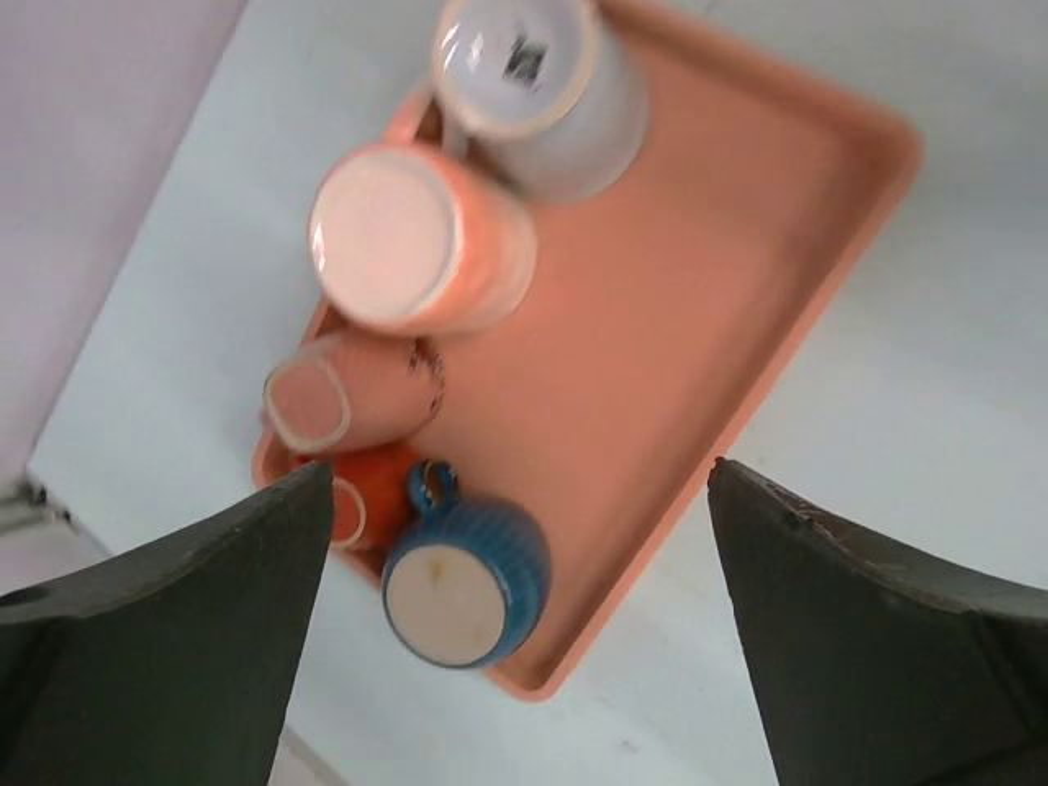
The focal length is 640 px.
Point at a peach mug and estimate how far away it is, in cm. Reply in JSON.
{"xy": [418, 238], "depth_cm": 26.3}
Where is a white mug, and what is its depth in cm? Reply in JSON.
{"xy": [541, 84], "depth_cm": 24.0}
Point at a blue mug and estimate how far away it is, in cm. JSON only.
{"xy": [467, 580], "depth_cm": 30.2}
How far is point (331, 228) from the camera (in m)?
0.274
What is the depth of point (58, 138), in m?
0.357
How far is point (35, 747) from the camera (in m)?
0.063
